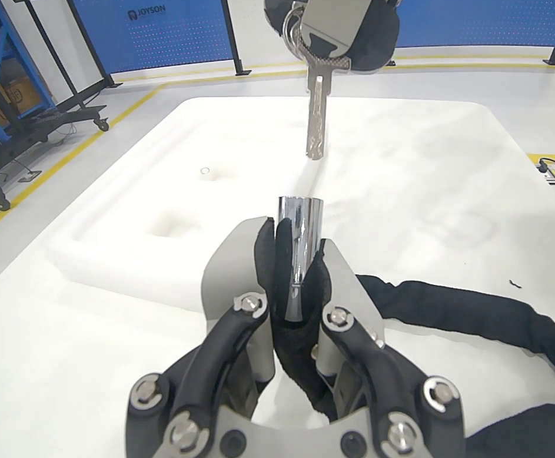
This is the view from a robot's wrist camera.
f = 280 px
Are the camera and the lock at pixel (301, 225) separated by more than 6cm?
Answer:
Yes
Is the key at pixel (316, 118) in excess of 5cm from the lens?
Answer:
Yes
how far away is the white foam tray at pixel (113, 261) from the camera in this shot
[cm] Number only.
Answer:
23.1
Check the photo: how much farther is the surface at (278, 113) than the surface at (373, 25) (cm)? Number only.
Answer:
40.9
